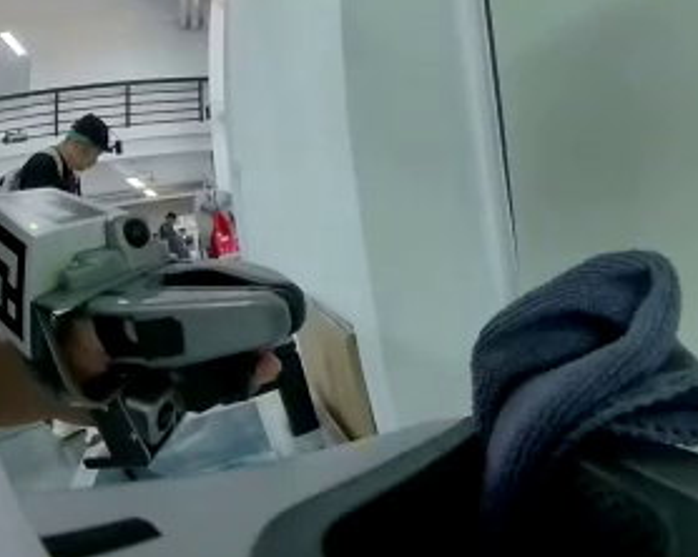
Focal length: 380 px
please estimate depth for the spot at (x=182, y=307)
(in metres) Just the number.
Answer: 0.194
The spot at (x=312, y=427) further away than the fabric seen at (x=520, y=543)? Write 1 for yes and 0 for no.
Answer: 1
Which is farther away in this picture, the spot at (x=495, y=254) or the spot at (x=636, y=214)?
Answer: spot at (x=495, y=254)
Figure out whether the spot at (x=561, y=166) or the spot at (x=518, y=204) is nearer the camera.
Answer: spot at (x=561, y=166)
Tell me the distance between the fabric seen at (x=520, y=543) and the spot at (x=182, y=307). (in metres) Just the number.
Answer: 0.172
